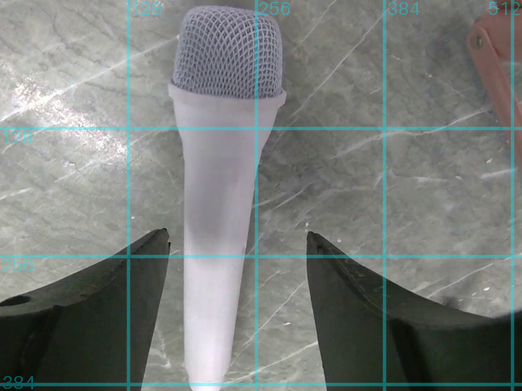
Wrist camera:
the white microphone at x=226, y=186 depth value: 0.170 m.
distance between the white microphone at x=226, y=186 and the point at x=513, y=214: 0.205 m.
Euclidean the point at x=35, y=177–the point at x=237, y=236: 0.112 m.
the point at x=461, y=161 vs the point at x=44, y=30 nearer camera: The point at x=44, y=30.
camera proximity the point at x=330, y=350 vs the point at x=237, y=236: The point at x=330, y=350.
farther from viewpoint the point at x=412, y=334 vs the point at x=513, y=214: The point at x=513, y=214.
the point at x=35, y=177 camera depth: 0.182 m.
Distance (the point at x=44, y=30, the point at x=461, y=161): 0.237 m.
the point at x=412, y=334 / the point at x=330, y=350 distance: 0.060 m.
